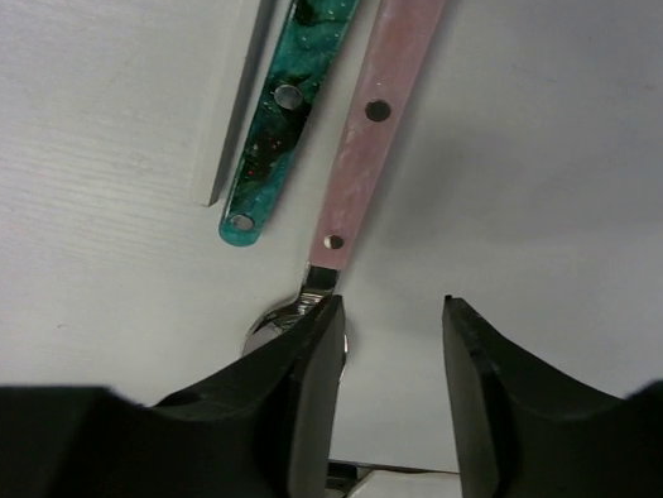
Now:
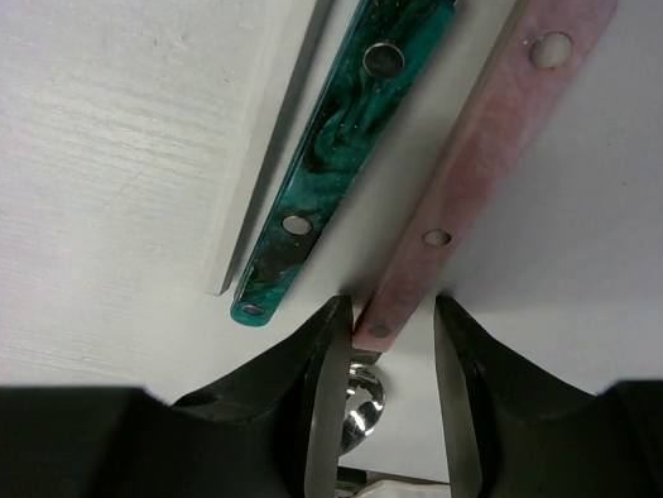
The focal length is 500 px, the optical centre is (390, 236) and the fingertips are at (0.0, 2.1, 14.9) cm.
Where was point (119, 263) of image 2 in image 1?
[105, 178]
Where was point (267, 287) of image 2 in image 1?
[257, 187]
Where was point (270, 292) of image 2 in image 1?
[261, 195]
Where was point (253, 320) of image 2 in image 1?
[242, 237]
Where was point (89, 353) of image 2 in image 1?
[66, 318]
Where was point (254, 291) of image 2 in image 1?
[244, 194]
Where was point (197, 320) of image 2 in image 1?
[184, 246]
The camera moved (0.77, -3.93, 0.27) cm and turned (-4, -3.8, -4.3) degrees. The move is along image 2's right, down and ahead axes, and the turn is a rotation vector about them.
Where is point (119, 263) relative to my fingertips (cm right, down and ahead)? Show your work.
In image 1: (105, 178)
Lens distortion: small
Corrected for the turn = (105, 178) rotated by (4, 3.8, 4.3) degrees = (151, 125)
Shift in y = 125 − 263 = -138 px
Pixels from centre = 125 − 236 = -111 px
Depth = (focal length × move down − pixels from centre × move ahead) / shift = (500 × (-3.93) − (-111) × 0.27) / (-138) = (-1965 − (-29.97)) / (-138) = -1935.03 / (-138) = 14.0 cm
Right of the camera = (x − centre x) × depth / focal length = (119 − 390) × 14.0 / 500 = -7.6 cm
Down from the camera = (y − centre y) × depth / focal length = (263 − 236) × 14.0 / 500 = 0.8 cm
Offset = (right, down, depth) − fingertips = (-7.6, 0.8, 14.0) − (0.0, 2.1, 14.9) = (-7.6, -1.3, -0.9) cm
Between the fingers? no
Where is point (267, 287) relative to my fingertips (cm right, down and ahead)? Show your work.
In image 1: (257, 187)
Lens distortion: small
Corrected for the turn = (257, 187) rotated by (4, 3.8, 4.3) degrees = (296, 144)
Shift in y = 144 − 287 = -143 px
Pixels from centre = 144 − 236 = -92 px
Depth = (focal length × move down − pixels from centre × move ahead) / shift = (500 × (-3.93) − (-92) × 0.27) / (-143) = (-1965 − (-24.84)) / (-143) = -1940.16 / (-143) = 13.6 cm
Right of the camera = (x − centre x) × depth / focal length = (267 − 390) × 13.6 / 500 = -3.3 cm
Down from the camera = (y − centre y) × depth / focal length = (287 − 236) × 13.6 / 500 = 1.4 cm
Offset = (right, down, depth) − fingertips = (-3.3, 1.4, 13.6) − (0.0, 2.1, 14.9) = (-3.3, -0.7, -1.3) cm
Between the fingers? maybe
